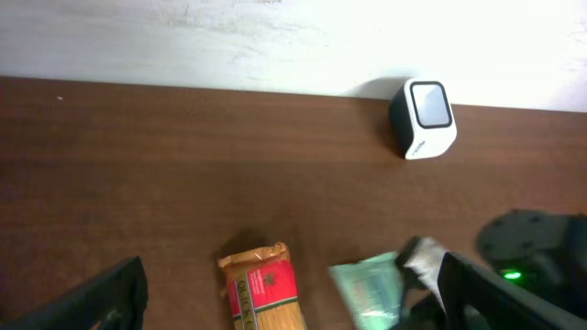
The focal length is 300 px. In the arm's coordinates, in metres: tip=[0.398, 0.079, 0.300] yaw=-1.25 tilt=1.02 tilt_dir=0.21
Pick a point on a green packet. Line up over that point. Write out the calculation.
Green packet: pixel (368, 280)
Where the gripper would land: (246, 329)
Offset right in the image ≈ 0.152 m
Offset up in the image ≈ 0.059 m
Image right, in the arm's axes = (cos(yaw), sin(yaw)) = (cos(-1.25), sin(-1.25)) = (0.315, -0.949)
Image up, in the arm's axes = (-sin(yaw), cos(yaw)) = (0.949, 0.315)
Move = offset right · image right + offset up · image up = 0.152 · (0.315, -0.949) + 0.059 · (0.949, 0.315) = (0.104, -0.126) m
Goal = tip + move = (0.398, 0.079) + (0.104, -0.126) = (0.502, -0.047) m
Distance to move = √(0.104² + (-0.126)²) = 0.163 m
Lined up before moving (within 0.02 m)? 0.163 ≥ 0.02, so no
